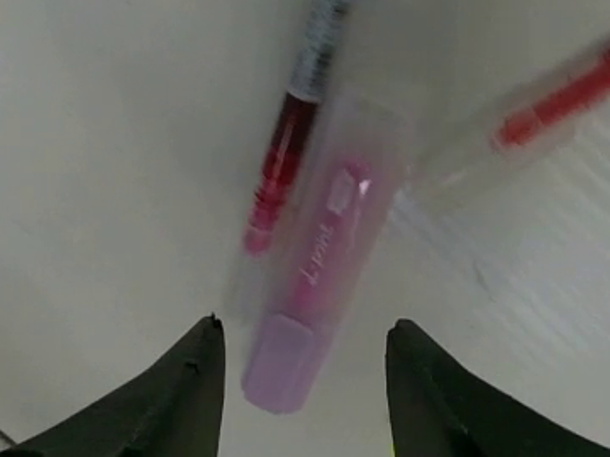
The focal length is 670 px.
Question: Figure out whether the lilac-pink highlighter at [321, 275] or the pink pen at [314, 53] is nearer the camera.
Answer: pink pen

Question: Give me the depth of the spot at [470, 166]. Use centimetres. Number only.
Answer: 17.8

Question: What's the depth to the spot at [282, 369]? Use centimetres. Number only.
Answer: 21.6

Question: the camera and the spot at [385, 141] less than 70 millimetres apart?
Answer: no

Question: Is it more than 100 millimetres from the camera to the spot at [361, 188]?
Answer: yes

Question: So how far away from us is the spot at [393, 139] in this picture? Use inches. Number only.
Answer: 7.2

